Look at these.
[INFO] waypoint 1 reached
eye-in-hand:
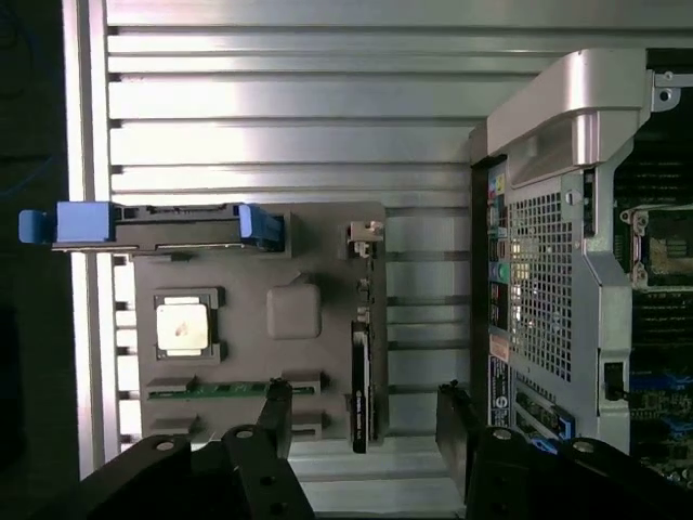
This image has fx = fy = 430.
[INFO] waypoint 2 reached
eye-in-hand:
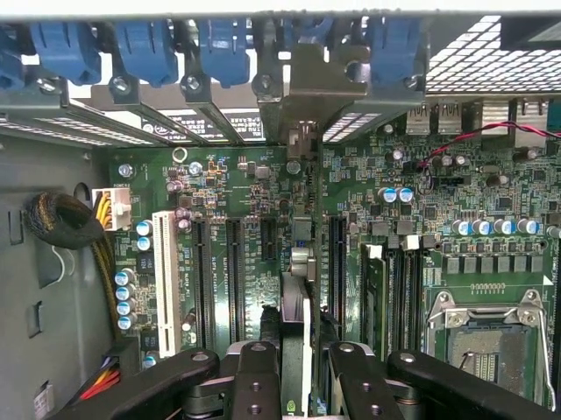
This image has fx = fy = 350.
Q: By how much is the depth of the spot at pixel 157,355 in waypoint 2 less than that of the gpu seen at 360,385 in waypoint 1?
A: 9 cm
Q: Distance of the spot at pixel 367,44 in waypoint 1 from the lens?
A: 37 cm
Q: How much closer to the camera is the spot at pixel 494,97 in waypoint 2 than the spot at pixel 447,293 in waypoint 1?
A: 21 cm
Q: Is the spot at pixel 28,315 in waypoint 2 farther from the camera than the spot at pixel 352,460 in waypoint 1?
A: no
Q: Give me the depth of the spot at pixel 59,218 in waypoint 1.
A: 21 cm
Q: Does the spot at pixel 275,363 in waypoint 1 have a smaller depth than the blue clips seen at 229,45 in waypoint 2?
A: no
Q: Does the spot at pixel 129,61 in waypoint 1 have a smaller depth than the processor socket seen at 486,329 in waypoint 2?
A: no
